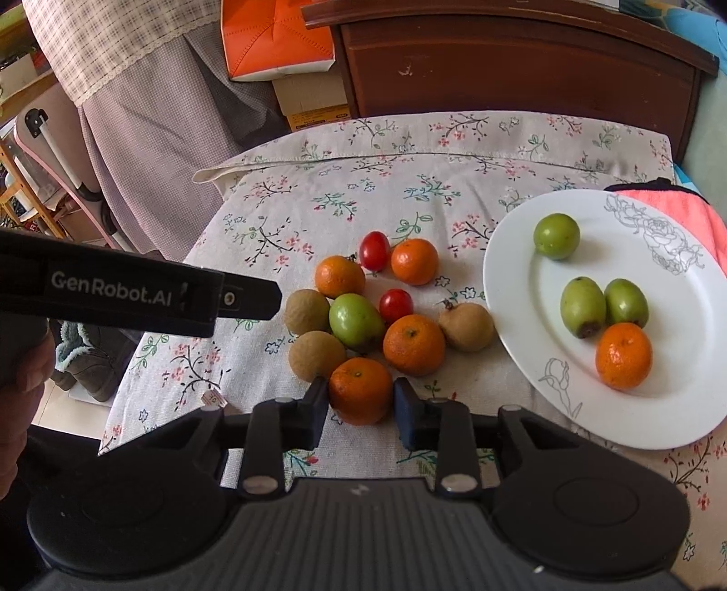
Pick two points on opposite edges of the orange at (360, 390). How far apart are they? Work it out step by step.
Physical size ~ 2.8 cm
Opposite edges: (360, 357), (360, 424)
Apparent size = 424 - 357 = 67 px
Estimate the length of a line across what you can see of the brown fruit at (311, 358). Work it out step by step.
Physical size ~ 2.8 cm
Opposite edges: (296, 374), (334, 336)
Apparent size = sqrt((334 - 296)**2 + (374 - 336)**2) = 54 px
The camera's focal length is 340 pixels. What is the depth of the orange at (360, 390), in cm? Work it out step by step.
Depth = focal length * physical size / apparent size = 340 * 2.8 / 67 = 14.2 cm
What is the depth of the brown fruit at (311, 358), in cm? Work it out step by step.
Depth = focal length * physical size / apparent size = 340 * 2.8 / 54 = 17.6 cm
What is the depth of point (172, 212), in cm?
51.6
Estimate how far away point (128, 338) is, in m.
0.615
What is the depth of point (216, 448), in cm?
7.4
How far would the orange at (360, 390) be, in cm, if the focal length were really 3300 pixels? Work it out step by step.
Depth = focal length * physical size / apparent size = 3300 * 2.8 / 67 = 137.9 cm
